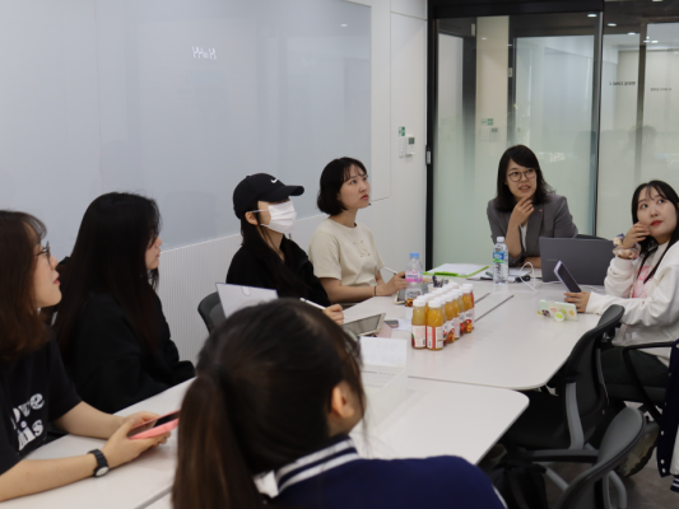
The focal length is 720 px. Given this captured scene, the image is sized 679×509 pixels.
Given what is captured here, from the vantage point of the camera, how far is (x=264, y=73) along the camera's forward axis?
455 cm

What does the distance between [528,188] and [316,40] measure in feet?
6.23

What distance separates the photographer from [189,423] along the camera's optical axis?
3.03 ft

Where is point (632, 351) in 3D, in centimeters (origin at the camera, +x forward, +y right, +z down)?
(306, 124, 41)

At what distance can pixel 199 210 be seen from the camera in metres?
4.07

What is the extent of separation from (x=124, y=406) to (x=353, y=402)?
135 centimetres

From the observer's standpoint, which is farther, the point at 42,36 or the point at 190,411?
the point at 42,36

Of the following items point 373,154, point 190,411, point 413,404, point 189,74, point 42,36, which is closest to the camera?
point 190,411

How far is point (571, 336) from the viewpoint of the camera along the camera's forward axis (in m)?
2.85

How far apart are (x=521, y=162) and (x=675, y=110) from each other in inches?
104

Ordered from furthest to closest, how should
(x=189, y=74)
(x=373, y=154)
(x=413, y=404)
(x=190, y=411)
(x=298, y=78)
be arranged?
(x=373, y=154) → (x=298, y=78) → (x=189, y=74) → (x=413, y=404) → (x=190, y=411)

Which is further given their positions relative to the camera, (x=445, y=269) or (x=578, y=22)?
(x=578, y=22)

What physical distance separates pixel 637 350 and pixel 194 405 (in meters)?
2.61

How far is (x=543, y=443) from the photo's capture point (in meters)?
2.53

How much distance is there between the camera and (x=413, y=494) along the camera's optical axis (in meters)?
1.01

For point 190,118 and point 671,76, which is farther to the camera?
point 671,76

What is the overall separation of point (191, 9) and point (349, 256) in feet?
5.21

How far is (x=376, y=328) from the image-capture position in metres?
2.81

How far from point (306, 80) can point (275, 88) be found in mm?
399

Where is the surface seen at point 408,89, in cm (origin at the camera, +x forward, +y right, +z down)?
(646, 61, -147)

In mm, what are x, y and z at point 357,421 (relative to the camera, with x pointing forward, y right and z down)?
(1028, 25, 238)

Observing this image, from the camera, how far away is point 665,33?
5.97 meters

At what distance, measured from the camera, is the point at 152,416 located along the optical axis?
6.25 ft
